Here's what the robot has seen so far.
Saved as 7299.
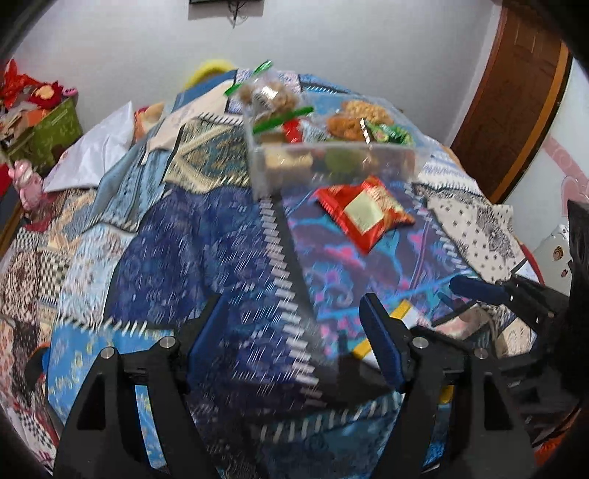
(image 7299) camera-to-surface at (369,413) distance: 4.6 inches
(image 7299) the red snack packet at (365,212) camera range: 8.5 inches
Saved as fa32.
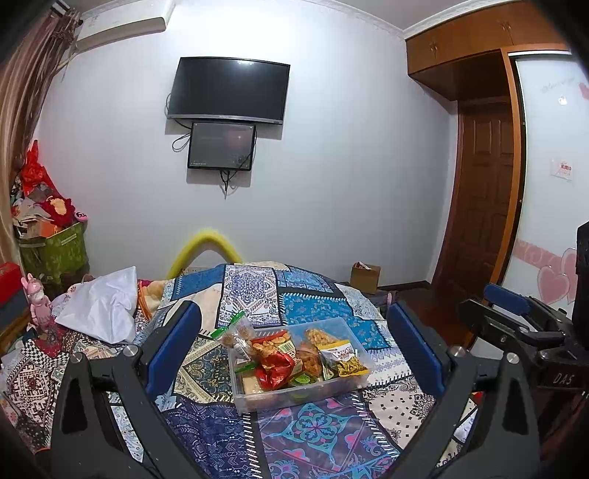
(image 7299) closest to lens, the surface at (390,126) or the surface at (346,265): the surface at (346,265)
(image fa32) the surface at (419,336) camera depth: 3.2 inches
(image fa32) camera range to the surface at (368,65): 52.3 inches
